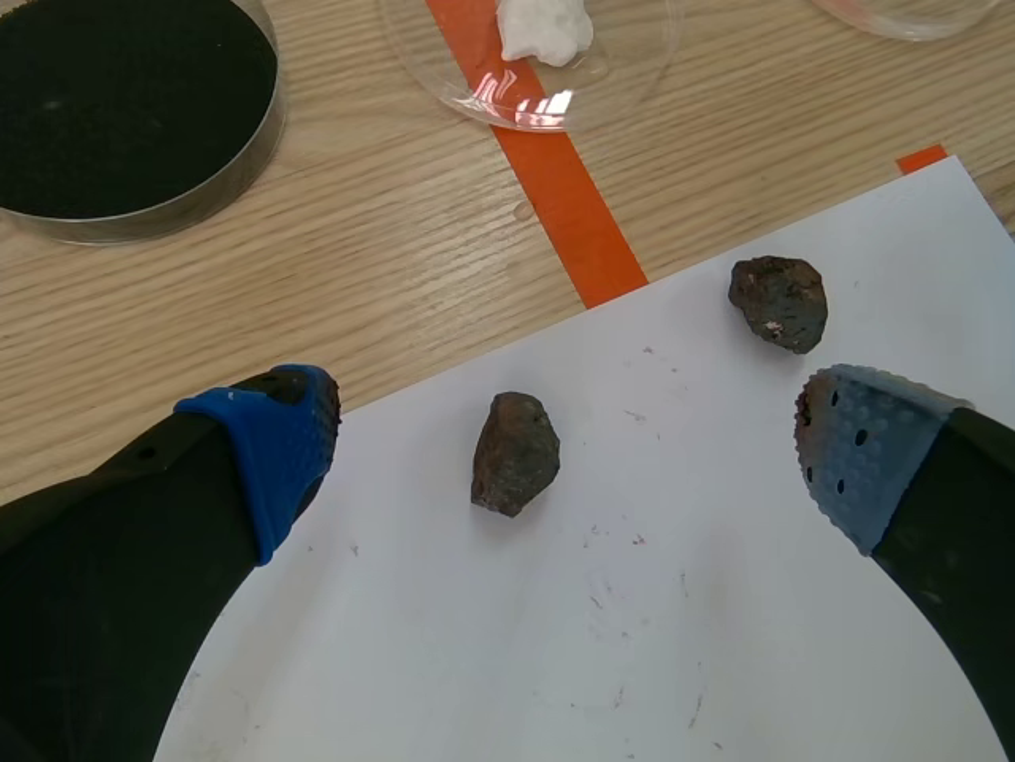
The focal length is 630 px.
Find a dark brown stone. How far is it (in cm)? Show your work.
Location: (516, 454)
Edges: (499, 512), (537, 399)
Apparent size = sqrt((537 - 499)^2 + (512 - 399)^2) = 119 px
Real size ≈ 2.7 cm
Distance from the camera = focal length * real size / apparent size = 630 * 2.7 / 119 = 14.3 cm
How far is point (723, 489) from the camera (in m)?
0.158
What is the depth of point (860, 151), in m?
0.192
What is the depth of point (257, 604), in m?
0.136
